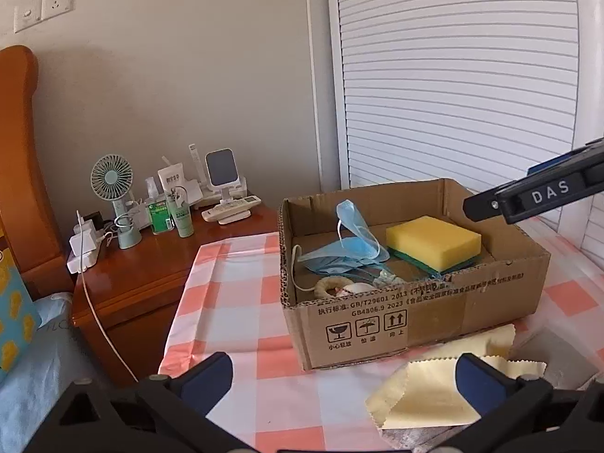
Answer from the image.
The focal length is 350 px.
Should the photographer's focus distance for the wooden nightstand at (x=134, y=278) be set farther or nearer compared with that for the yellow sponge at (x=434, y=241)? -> Farther.
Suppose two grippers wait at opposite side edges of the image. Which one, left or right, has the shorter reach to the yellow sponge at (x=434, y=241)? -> Right.
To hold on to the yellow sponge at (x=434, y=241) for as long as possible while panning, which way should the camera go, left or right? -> Right.
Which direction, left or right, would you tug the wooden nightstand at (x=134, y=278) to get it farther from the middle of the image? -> Left.
